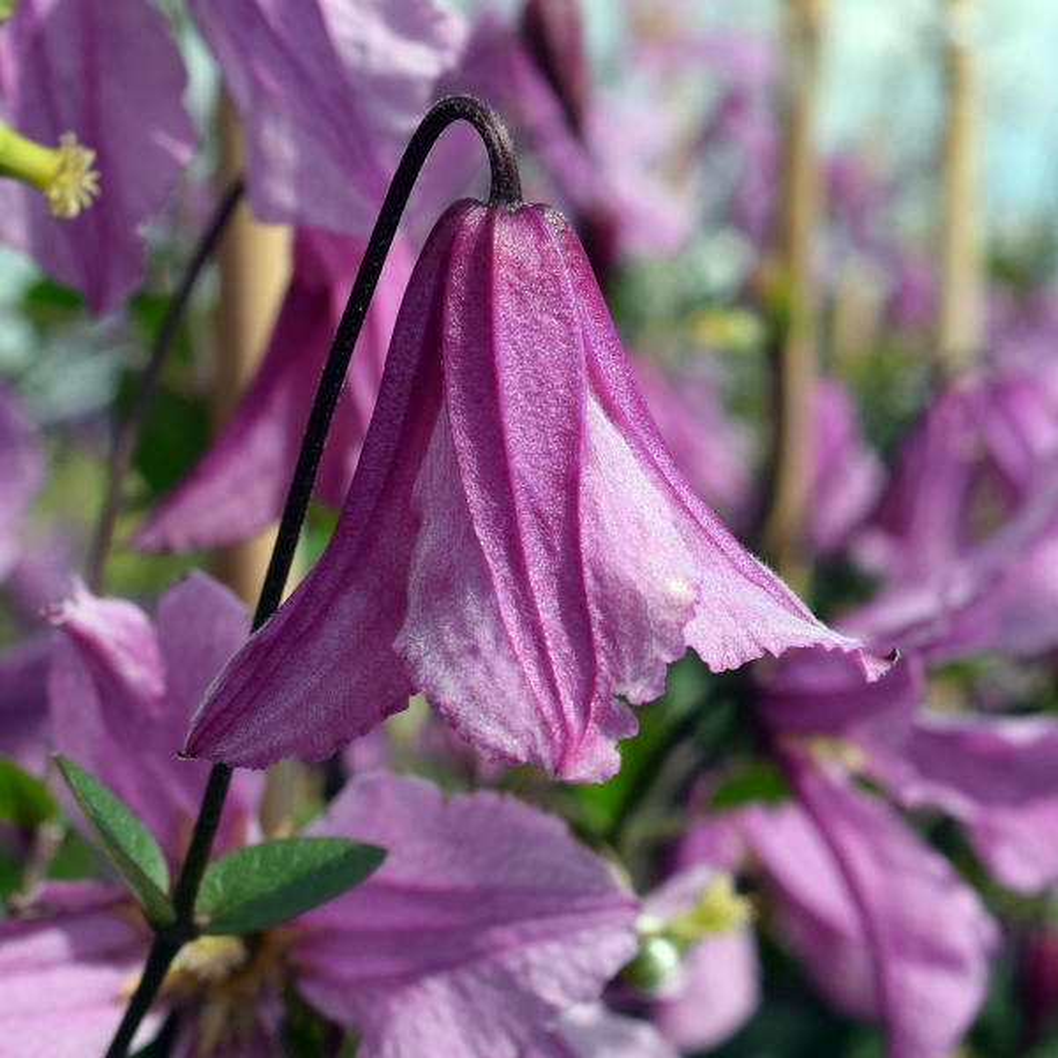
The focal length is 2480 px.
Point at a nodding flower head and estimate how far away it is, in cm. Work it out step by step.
Position in the image: (505, 535)
Edge pixels: (320, 757), (595, 281)
Size in the image = √((595 - 320)² + (757 - 281)²) = 550 px
True size ≈ 4.6 cm
Depth = focal length × true size / size in the image = 2480 × 4.6 / 550 = 20.7 cm
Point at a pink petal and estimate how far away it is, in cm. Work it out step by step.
Position in the image: (346, 577)
Edge pixels: (272, 762), (457, 207)
Size in the image = √((457 - 272)² + (762 - 207)²) = 585 px
True size ≈ 4.9 cm
Depth = focal length × true size / size in the image = 2480 × 4.9 / 585 = 20.8 cm
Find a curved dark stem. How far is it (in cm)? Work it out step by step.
Position in the image: (305, 476)
Edge pixels: (115, 1055), (461, 96)
Size in the image = √((461 - 115)² + (1055 - 96)²) = 1020 px
True size ≈ 8.7 cm
Depth = focal length × true size / size in the image = 2480 × 8.7 / 1020 = 21.2 cm
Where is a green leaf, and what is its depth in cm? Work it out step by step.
Position in the image: (281, 880)
Edge pixels: (196, 907), (383, 849)
Size in the image = √((383 - 196)² + (907 - 849)²) = 196 px
True size ≈ 1.8 cm
Depth = focal length × true size / size in the image = 2480 × 1.8 / 196 = 22.8 cm
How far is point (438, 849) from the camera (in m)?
0.25
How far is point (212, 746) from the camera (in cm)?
20.7
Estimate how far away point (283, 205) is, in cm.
24.5
